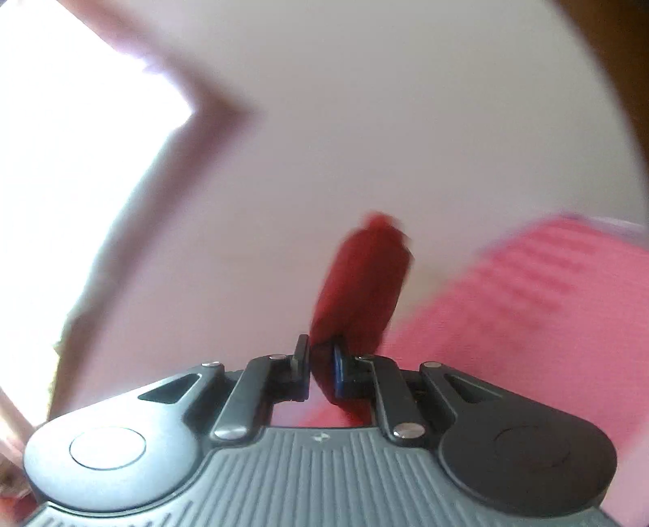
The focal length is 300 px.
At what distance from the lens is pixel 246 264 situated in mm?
348

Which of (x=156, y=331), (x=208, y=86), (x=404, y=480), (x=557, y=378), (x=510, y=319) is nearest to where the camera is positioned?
(x=404, y=480)

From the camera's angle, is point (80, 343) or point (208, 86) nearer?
point (208, 86)

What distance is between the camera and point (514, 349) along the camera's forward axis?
20.3 cm

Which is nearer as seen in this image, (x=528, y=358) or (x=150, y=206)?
(x=528, y=358)

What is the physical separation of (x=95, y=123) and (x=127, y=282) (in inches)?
10.08

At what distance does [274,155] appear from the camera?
30.6 centimetres

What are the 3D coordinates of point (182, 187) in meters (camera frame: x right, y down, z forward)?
(-0.169, -0.095, 0.333)

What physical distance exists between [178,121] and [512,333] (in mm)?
419

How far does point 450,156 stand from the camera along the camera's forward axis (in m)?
0.278

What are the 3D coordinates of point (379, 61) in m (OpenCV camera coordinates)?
(0.056, -0.205, 0.251)

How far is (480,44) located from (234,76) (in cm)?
27.0

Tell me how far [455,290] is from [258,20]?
0.371 m

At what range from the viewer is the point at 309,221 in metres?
0.326

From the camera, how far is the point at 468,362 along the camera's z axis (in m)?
0.235

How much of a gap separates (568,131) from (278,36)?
1.123ft

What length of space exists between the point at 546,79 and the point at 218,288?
0.464m

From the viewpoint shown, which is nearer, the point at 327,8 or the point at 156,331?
the point at 327,8

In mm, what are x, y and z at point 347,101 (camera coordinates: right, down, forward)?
(24, -164, 272)

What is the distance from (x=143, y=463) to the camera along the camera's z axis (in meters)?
0.040

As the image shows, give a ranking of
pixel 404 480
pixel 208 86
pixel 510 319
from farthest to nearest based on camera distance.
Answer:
pixel 208 86 → pixel 510 319 → pixel 404 480

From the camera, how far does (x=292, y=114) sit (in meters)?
0.286

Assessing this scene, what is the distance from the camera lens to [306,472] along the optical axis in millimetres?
45
